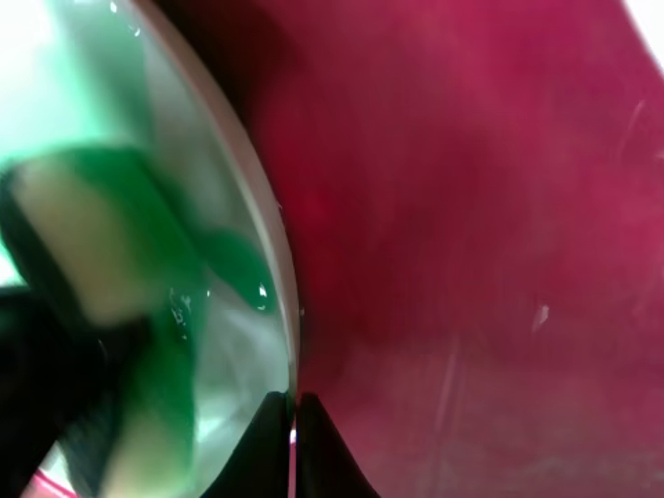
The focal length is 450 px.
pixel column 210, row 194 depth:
10 cm
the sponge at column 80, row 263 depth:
10 cm
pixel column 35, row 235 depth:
9 cm
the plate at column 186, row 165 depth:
10 cm
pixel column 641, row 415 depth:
9 cm
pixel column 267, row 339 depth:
11 cm
